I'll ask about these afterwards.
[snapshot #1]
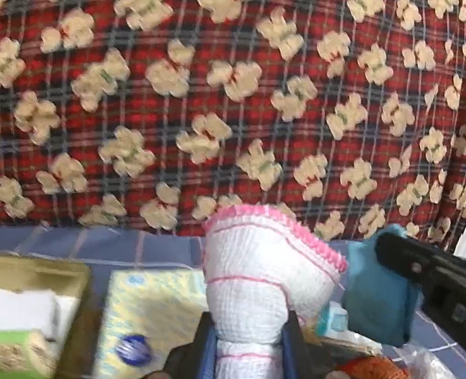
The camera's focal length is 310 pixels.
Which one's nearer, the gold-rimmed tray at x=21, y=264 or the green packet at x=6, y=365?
the green packet
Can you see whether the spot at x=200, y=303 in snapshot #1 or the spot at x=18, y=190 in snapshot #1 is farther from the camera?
the spot at x=18, y=190 in snapshot #1
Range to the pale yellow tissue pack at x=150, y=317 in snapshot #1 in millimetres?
195 millimeters
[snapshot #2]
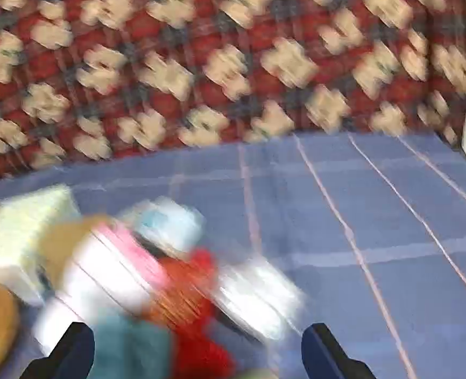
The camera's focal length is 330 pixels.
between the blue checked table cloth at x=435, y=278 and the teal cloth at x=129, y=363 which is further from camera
the blue checked table cloth
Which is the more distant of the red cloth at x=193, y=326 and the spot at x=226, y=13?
the spot at x=226, y=13
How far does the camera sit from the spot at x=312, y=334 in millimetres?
100 millimeters
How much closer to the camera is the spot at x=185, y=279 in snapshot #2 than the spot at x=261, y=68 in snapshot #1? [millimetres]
210 millimeters
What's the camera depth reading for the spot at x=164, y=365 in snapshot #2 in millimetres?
163 millimeters
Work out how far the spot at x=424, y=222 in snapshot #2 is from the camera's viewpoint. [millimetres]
295 millimeters
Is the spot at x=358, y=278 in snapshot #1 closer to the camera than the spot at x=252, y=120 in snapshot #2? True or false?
true
